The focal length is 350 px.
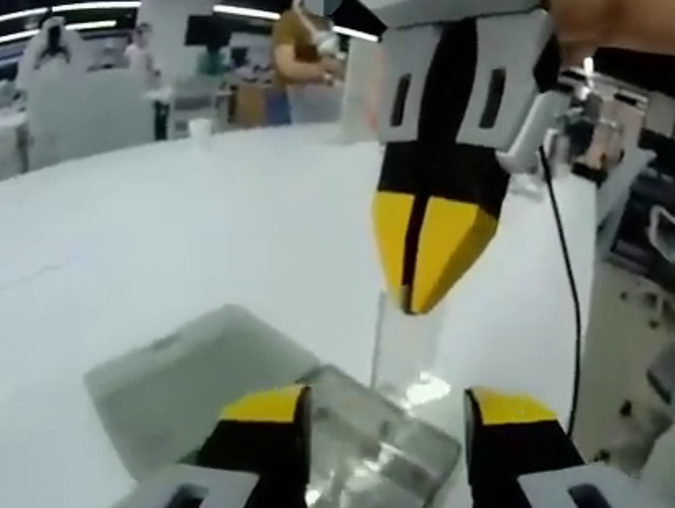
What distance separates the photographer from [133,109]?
1049 millimetres

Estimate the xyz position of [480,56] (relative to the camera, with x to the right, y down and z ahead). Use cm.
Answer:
(5.4, -7.7, 11.2)

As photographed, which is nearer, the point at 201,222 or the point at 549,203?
the point at 201,222

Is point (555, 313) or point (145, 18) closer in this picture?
point (555, 313)

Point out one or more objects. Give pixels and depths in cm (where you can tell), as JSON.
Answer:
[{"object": "table", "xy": [89, 270], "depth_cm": 37.7}, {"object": "upright clear divider", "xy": [401, 344]}]

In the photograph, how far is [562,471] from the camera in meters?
0.054

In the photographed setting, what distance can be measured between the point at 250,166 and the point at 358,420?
693mm

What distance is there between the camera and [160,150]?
89.8 centimetres

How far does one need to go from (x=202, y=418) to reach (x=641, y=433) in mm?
1612

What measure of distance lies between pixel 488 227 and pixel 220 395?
0.740ft

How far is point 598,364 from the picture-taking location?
1304mm

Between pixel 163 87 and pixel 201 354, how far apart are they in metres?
2.885

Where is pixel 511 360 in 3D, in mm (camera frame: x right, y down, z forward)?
(178, 114, 320)

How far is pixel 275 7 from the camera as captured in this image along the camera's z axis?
385.2 cm

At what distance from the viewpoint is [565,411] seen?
10.08 inches

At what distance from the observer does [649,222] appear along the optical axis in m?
1.812

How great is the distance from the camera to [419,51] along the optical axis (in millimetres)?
135

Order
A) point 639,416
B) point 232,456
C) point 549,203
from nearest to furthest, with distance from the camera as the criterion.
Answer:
point 232,456
point 549,203
point 639,416
